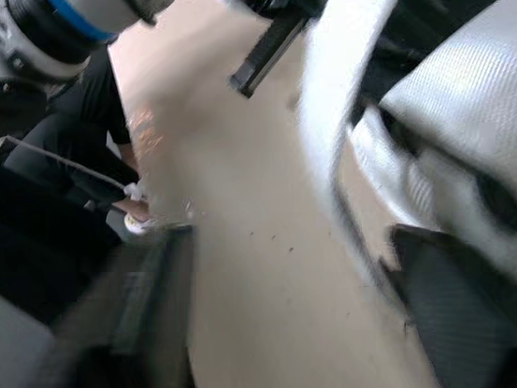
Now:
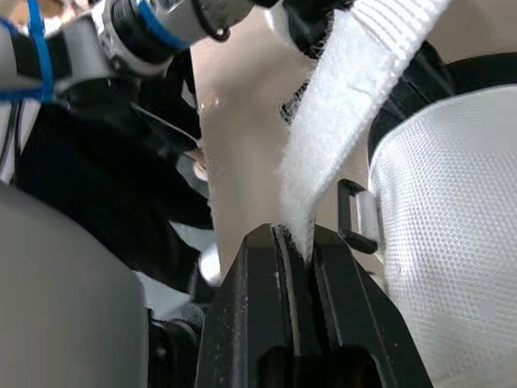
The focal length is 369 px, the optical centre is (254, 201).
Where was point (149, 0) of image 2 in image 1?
out of view
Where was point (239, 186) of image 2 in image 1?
[185, 186]
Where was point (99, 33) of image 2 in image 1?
out of view
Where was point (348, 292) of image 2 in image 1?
on the gripper
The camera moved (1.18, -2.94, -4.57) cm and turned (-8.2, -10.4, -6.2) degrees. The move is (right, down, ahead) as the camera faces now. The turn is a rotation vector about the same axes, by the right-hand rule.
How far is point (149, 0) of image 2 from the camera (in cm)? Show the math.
In image 1: out of view, so can't triangulate
Depth by eye ≈ 24.9 cm
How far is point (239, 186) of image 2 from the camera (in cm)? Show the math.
In image 1: (185, 186)
Lens distortion: small
Without the rotation = (185, 186) rotated by (8.2, 10.4, 6.2) degrees = (257, 129)
Disparity in y = 129 − 186 = -57 px
Pixels from centre = 129 − 201 = -72 px
Depth = (focal length × move down − pixels from centre × move ahead) ÷ disparity = (369 × (-2.94) − (-72) × (-4.57)) ÷ (-57) = (-1084.86 − 329.04) ÷ (-57) = -1413.9 ÷ (-57) = 24.8 cm
